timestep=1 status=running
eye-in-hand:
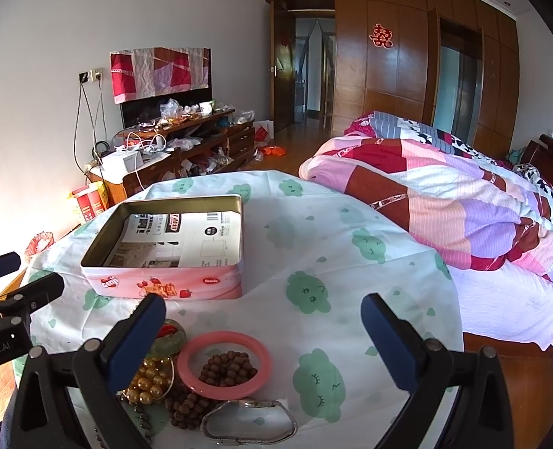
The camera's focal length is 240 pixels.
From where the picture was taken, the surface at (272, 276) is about 266 millimetres away.
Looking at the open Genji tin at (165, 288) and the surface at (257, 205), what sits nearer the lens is the open Genji tin at (165, 288).
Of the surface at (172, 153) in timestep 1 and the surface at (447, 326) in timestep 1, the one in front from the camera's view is the surface at (447, 326) in timestep 1.
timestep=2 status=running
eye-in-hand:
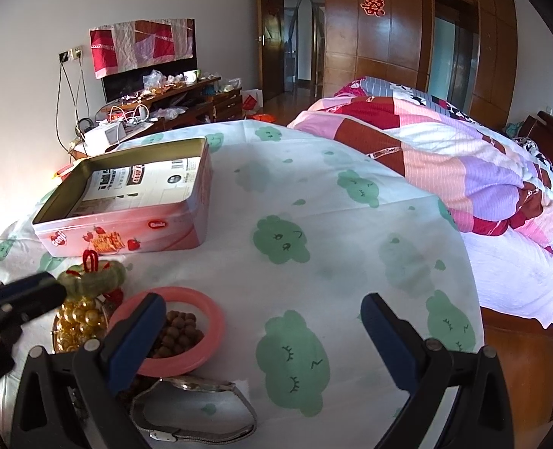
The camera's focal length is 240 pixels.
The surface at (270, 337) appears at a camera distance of 137 millimetres.
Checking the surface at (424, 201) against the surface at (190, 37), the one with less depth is the surface at (424, 201).
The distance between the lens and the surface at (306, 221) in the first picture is 355 millimetres.
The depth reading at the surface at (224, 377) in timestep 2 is 116 millimetres.
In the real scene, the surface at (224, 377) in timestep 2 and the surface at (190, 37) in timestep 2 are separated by 2116 millimetres, point to point.
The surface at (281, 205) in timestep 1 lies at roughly 389 millimetres from the camera.
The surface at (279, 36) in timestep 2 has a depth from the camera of 2774 millimetres.
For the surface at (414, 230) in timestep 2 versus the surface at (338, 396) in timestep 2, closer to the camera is the surface at (338, 396) in timestep 2.
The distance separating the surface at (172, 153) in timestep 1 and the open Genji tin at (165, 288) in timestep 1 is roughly 1233 millimetres.
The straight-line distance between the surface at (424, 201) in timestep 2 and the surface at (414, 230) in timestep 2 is 57 millimetres.
